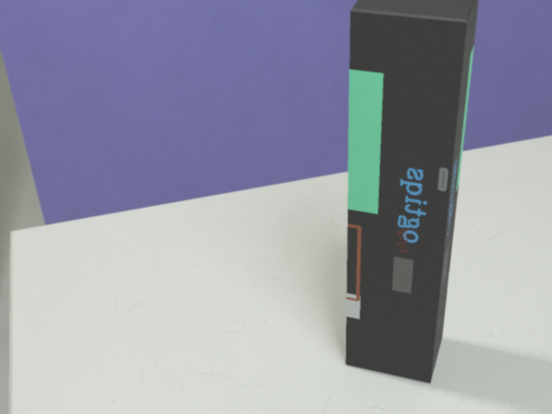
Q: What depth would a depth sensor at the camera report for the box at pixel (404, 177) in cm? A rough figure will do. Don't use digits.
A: Thirty-five centimetres
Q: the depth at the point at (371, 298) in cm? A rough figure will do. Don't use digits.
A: Thirty-nine centimetres
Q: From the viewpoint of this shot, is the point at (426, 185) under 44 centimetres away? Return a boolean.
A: True
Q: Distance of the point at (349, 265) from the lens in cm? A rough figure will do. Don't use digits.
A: Thirty-eight centimetres
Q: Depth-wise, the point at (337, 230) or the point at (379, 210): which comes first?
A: The point at (379, 210)
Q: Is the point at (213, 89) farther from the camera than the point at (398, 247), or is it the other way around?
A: The point at (213, 89)
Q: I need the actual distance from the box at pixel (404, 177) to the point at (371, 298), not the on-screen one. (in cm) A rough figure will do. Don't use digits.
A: Seven centimetres
